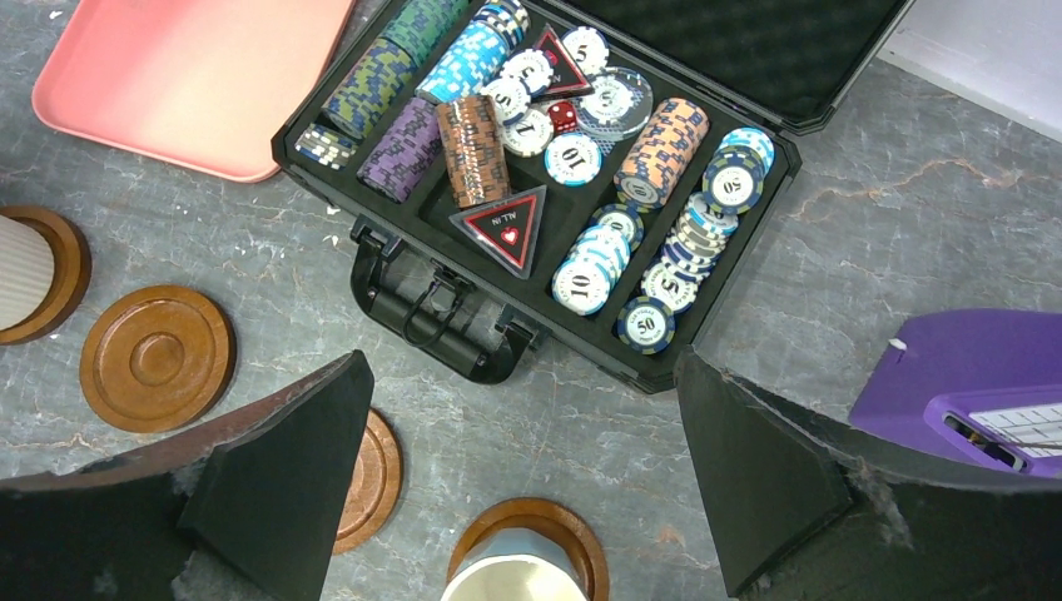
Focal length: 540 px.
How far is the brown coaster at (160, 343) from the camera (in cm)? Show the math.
Physical span ≈ 11.2 cm
Edge pixels: (82, 359), (234, 359)
Span in the image = 234 - 82 = 152 px
Distance = focal length · physical span / span in the image = 540 · 11.2 / 152 = 39.8 cm
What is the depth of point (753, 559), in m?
0.100
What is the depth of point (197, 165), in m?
0.426
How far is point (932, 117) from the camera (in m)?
0.451
